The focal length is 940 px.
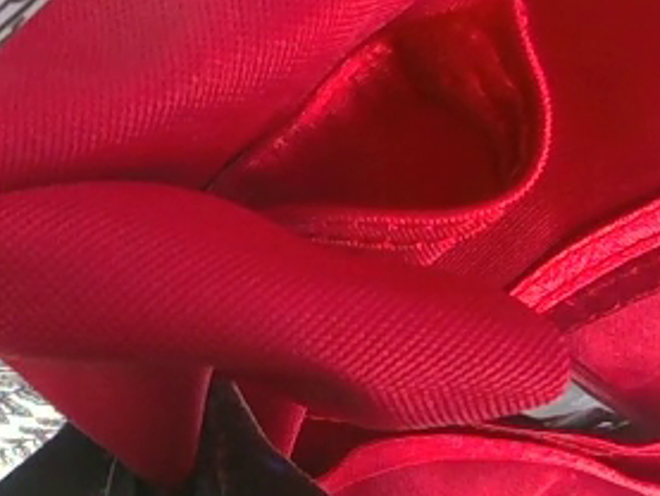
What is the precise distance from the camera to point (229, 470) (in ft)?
0.31

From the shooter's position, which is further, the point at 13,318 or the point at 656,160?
the point at 656,160

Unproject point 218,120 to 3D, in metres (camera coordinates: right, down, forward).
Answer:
(-0.011, -0.012, 0.091)

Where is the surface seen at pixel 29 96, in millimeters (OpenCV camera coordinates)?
(-27, -14, 83)

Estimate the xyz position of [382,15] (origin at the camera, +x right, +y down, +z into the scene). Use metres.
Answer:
(0.005, -0.023, 0.095)

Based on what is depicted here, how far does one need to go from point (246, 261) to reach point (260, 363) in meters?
0.01

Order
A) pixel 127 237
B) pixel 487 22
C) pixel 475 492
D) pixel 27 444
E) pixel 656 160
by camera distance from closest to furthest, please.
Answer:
pixel 127 237, pixel 487 22, pixel 656 160, pixel 27 444, pixel 475 492

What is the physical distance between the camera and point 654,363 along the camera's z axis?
185 mm

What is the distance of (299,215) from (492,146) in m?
0.02

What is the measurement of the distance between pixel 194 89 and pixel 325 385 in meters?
0.03

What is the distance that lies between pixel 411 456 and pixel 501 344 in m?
0.10

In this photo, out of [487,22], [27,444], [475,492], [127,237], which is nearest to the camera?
[127,237]

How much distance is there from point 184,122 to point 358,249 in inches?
1.43

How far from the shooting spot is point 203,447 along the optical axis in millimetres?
109

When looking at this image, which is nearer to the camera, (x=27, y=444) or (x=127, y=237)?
(x=127, y=237)

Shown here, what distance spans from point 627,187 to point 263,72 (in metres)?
0.06

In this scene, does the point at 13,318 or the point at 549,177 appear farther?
the point at 549,177

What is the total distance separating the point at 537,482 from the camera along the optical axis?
0.707 ft

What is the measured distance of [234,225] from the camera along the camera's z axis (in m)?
0.09

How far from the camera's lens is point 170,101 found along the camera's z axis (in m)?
0.09

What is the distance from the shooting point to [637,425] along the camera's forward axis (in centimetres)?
20.5

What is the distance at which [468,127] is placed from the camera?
112 millimetres

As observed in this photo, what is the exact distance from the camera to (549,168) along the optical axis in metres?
0.13
